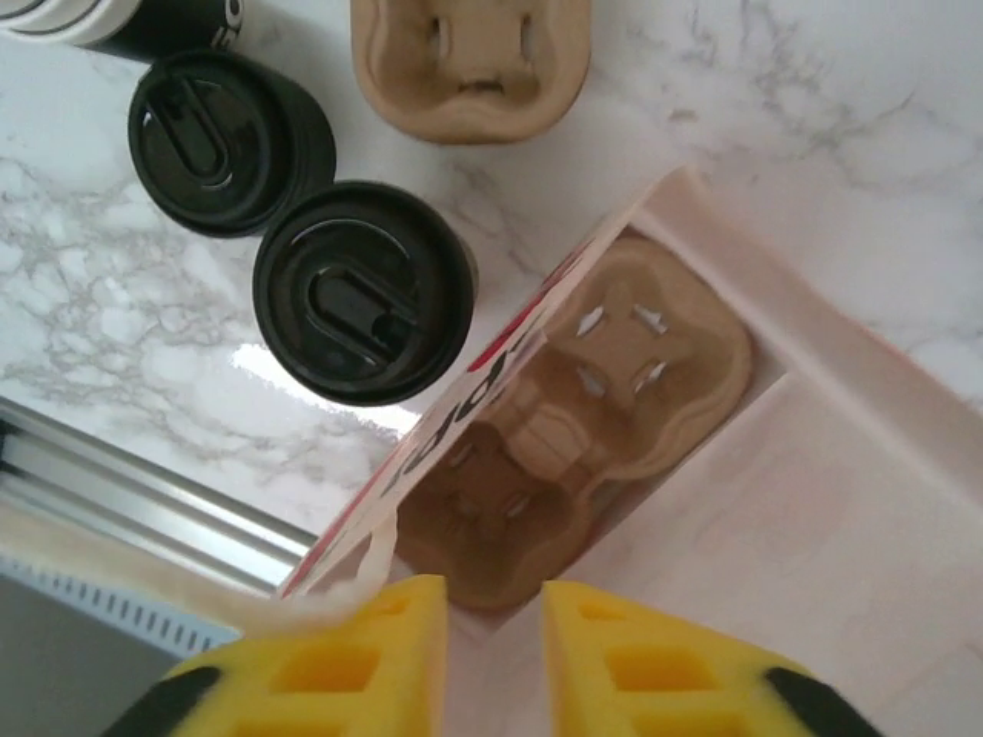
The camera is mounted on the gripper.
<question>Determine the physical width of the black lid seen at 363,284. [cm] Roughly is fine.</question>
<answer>8 cm</answer>
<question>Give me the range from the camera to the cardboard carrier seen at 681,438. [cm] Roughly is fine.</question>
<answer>30 cm</answer>
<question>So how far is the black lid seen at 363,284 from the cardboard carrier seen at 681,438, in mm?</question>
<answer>172 mm</answer>
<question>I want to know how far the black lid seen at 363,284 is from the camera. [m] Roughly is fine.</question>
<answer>0.22 m</answer>
